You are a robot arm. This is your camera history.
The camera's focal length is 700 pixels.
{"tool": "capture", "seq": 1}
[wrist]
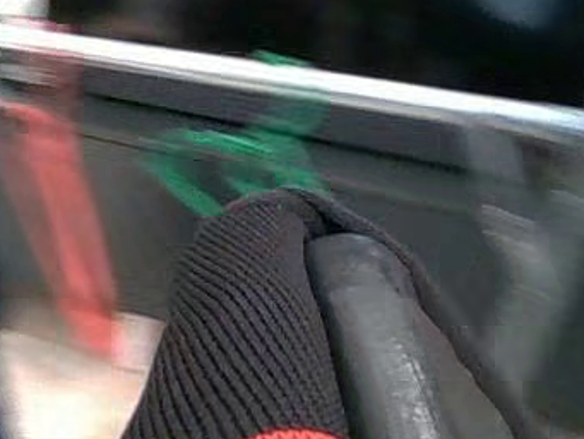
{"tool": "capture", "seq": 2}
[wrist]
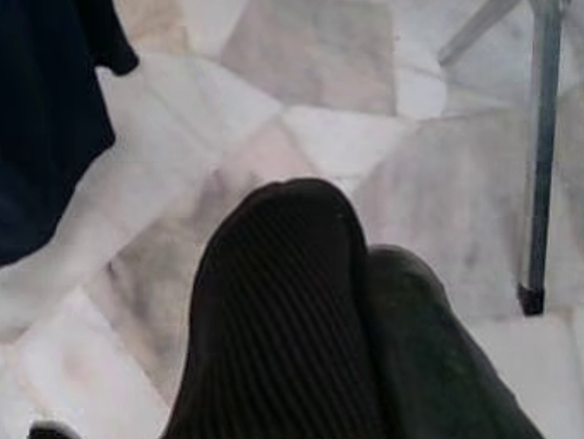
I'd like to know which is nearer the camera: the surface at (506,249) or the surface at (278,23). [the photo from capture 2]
the surface at (506,249)
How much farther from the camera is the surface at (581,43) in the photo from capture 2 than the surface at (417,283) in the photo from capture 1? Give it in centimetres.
97.8 centimeters
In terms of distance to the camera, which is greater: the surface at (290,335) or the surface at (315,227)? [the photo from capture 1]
the surface at (315,227)
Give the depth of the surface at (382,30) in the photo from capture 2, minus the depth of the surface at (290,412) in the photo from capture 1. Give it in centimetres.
102.8 centimeters
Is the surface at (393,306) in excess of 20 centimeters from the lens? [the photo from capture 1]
nope
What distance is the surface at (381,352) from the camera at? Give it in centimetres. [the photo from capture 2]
6.8 centimeters
